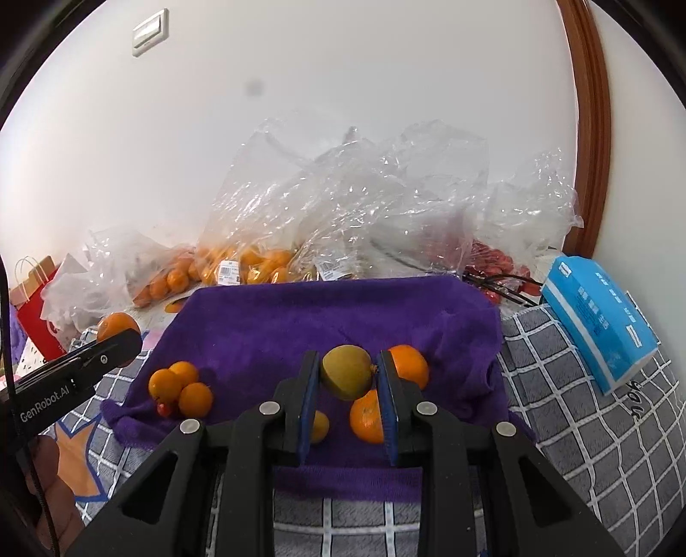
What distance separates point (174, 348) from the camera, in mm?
roughly 248 millimeters
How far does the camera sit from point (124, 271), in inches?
roughly 11.2 inches
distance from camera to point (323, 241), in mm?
roughly 324 millimeters
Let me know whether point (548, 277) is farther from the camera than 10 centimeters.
yes
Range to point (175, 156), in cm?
roughly 34.8 centimeters
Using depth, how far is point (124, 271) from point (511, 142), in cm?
roughly 63.9 centimeters
